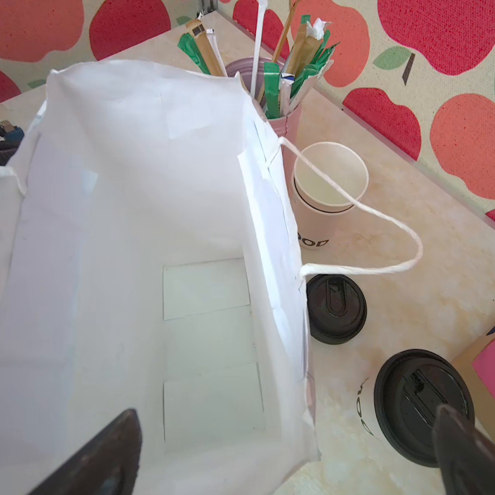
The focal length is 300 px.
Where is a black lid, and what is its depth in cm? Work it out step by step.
Location: (417, 383)
Edge pixels: (389, 441), (451, 365)
Size in the image = sqrt((451 - 389)^2 + (441 - 365)^2) = 98 px
Real size: about 8.4 cm
Distance from the camera = focal length * real size / size in the image = 300 * 8.4 / 98 = 25.7 cm
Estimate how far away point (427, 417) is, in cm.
25.1
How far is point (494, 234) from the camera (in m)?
0.49
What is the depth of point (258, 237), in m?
0.20
